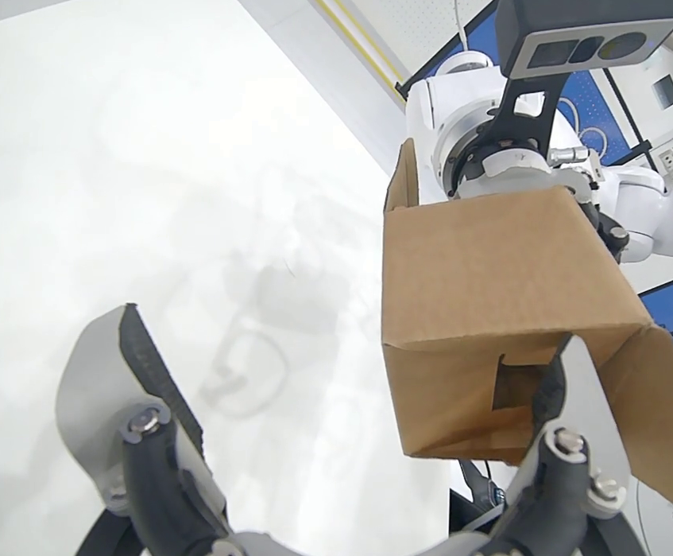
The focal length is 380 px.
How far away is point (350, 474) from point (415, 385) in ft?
0.815

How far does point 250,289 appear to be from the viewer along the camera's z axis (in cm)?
35.4

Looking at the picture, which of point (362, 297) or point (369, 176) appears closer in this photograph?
point (362, 297)

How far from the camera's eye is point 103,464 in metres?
0.078

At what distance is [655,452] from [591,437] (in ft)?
0.173

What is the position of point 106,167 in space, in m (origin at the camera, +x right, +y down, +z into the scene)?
(-0.177, -0.085, 0.308)

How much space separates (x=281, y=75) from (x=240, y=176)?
239mm

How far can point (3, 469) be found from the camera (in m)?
0.183

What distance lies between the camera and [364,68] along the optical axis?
8.845 ft

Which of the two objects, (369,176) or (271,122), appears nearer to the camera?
(271,122)

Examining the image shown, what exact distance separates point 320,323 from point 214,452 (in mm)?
172

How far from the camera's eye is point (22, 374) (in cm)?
21.0

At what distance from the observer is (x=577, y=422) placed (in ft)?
0.277

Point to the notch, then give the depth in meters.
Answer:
(513, 383), 0.139 meters

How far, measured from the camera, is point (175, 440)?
0.263ft

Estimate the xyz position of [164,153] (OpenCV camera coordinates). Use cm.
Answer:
(-15.2, -10.9, 35.5)

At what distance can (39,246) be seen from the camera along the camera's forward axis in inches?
9.75

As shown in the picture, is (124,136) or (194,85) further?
(194,85)
